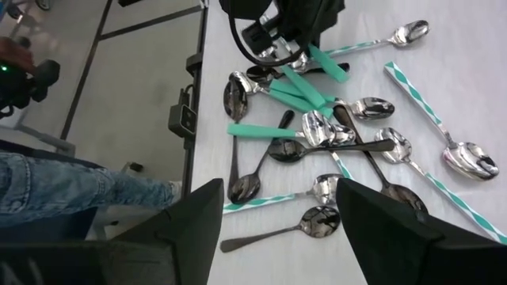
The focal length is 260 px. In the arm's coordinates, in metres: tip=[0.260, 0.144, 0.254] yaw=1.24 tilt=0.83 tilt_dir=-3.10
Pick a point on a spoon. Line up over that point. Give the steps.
Spoon: pixel (319, 222)
Spot straight below the gripper: (335, 230)
Gap right in the image ≈ -0.018 m
Gap up in the image ≈ 0.010 m
Image right, in the arm's axes = (cos(yaw), sin(yaw)) = (cos(1.24), sin(1.24)) = (0.325, 0.946)
Image up, in the arm's axes = (-sin(yaw), cos(yaw)) = (-0.946, 0.325)
Move = gap right × image right + gap up × image up = -0.018 × (0.325, 0.946) + 0.010 × (-0.946, 0.325) = (-0.015, -0.014) m
Goal = tip + move = (0.260, 0.144) + (-0.015, -0.014) = (0.245, 0.130) m
Length of the move = √((-0.015)² + (-0.014)²) = 0.021 m
Lined up before moving (within 0.02 m)? 0.021 ≥ 0.02, so no
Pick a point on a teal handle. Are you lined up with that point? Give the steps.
Teal handle: pixel (249, 131)
Spot straight below the gripper: (335, 230)
Gap right in the image ≈ -0.114 m
Gap up in the image ≈ 0.153 m
Image right, in the arm's axes = (cos(yaw), sin(yaw)) = (cos(1.24), sin(1.24)) = (0.325, 0.946)
Image up, in the arm's axes = (-sin(yaw), cos(yaw)) = (-0.946, 0.325)
Move = gap right × image right + gap up × image up = -0.114 × (0.325, 0.946) + 0.153 × (-0.946, 0.325) = (-0.182, -0.058) m
Goal = tip + move = (0.260, 0.144) + (-0.182, -0.058) = (0.078, 0.086) m
Length of the move = √((-0.182)² + (-0.058)²) = 0.191 m
Lined up (within 0.02 m)? 0.191 ≥ 0.02, so no
